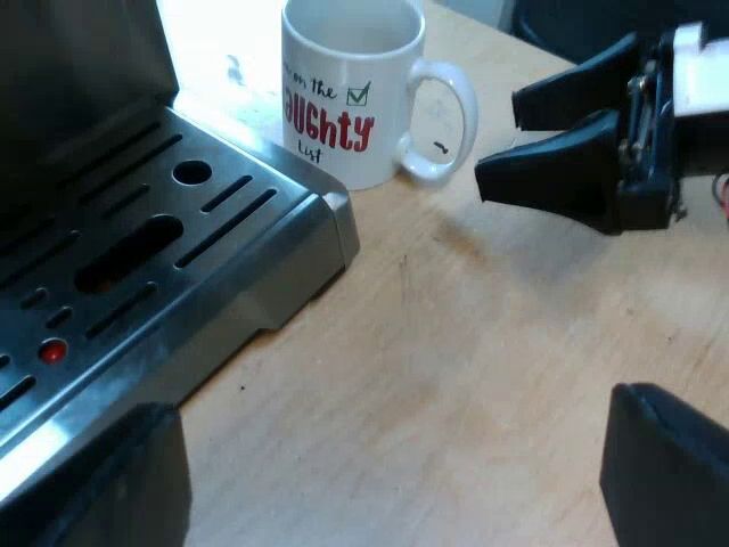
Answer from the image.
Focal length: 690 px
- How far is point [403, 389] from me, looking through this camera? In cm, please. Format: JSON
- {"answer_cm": 34.5}
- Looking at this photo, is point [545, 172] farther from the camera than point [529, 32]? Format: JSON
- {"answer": false}
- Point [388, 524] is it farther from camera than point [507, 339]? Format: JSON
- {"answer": false}
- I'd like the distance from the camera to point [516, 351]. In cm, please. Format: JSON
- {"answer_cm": 36.7}
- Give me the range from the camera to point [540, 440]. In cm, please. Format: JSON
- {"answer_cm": 33.5}
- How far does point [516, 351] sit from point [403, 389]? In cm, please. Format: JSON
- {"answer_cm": 6.7}
